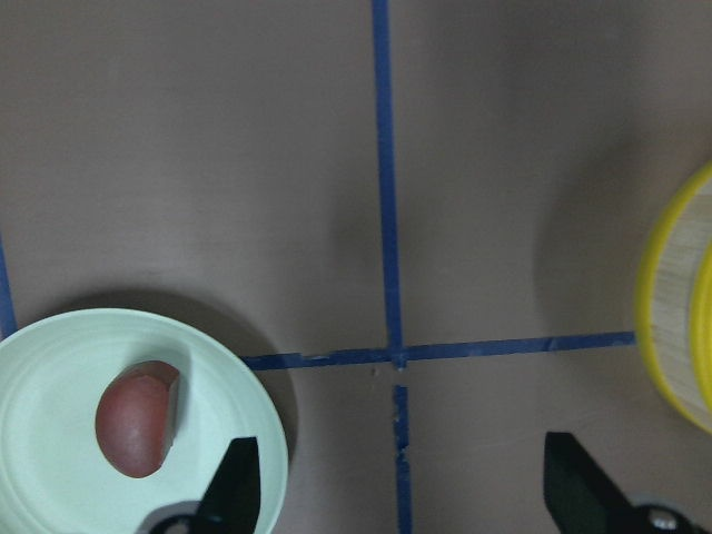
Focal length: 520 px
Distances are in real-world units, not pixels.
**Question:** Measure how far point (560, 377) and point (616, 248) are from each other. Reply in plain English.
**Answer:** About 0.095 m.

**Question:** Measure how far point (3, 439) and point (610, 276) are from each other. Reply in plain English.
**Answer:** About 0.405 m.

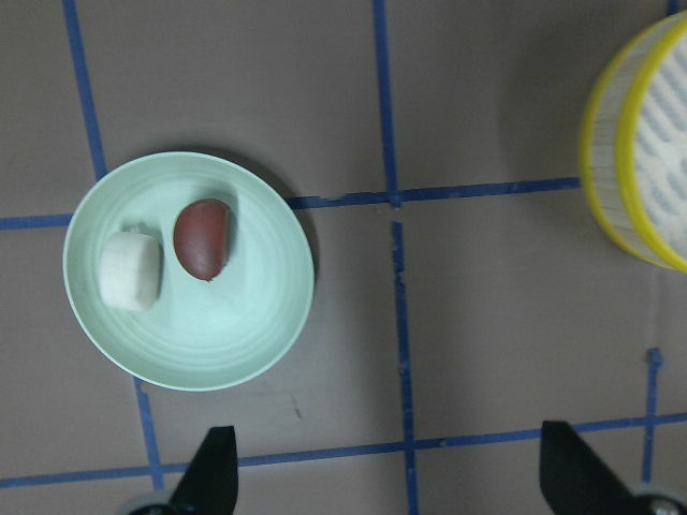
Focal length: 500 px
**Question:** Measure how far point (376, 84) and point (305, 201) are from each other. Reply in plain English.
**Answer:** About 0.113 m.

**Question:** Measure how far point (232, 148) and point (216, 371) are from each other. Reply in plain English.
**Answer:** About 0.194 m.

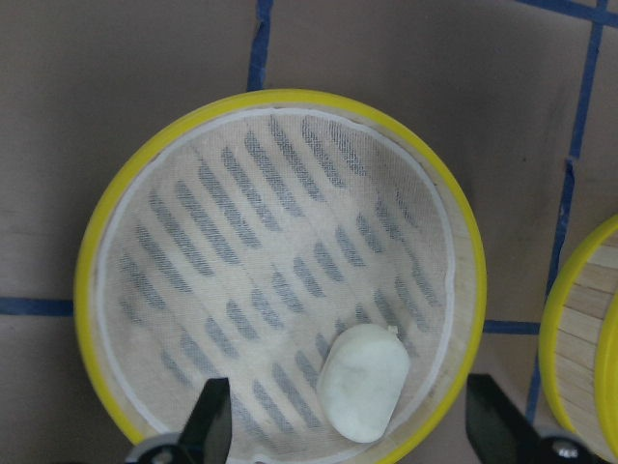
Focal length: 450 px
**Question:** Measure how far point (88, 174) and point (323, 133) are from each other. Reply in plain English.
**Answer:** About 0.138 m.

**Question:** Measure how far point (592, 389) and point (54, 334) are from each other. Reply in plain English.
**Answer:** About 0.353 m.

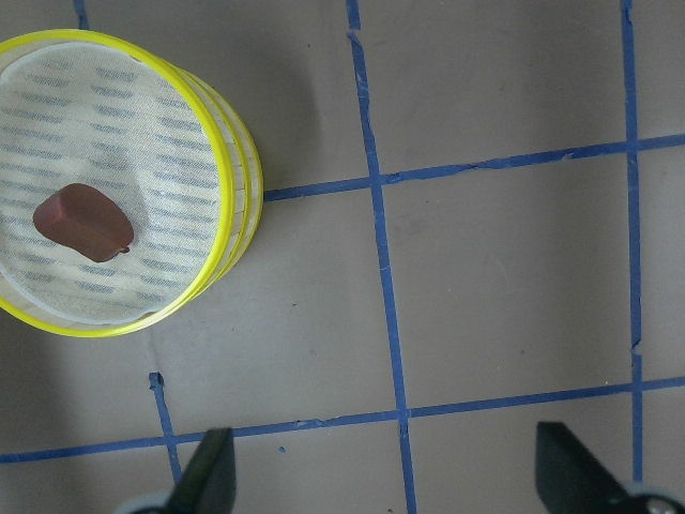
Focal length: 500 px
**Question:** Measure how far point (115, 167) and point (466, 390) are from each other. Reply in plain English.
**Answer:** About 0.382 m.

**Question:** Measure how far point (193, 248) and point (315, 58) are from each other. Reply in plain English.
**Answer:** About 0.203 m.

